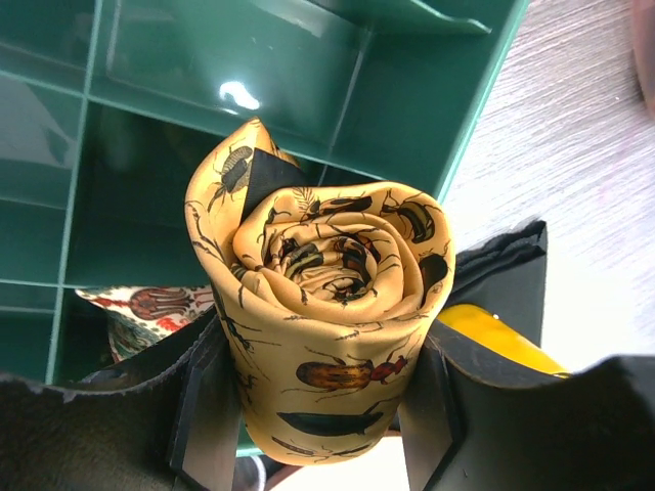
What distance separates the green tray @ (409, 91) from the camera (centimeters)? About 17.0 centimetres from the camera.
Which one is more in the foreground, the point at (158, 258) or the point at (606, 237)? It looks like the point at (158, 258) is nearer.
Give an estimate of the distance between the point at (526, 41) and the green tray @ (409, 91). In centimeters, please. It's about 11.9 centimetres.
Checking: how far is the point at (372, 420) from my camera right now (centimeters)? I'd estimate 10.1 centimetres.
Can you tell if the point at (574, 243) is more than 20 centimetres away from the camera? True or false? True.
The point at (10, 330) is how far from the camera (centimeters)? Approximately 18.5 centimetres.
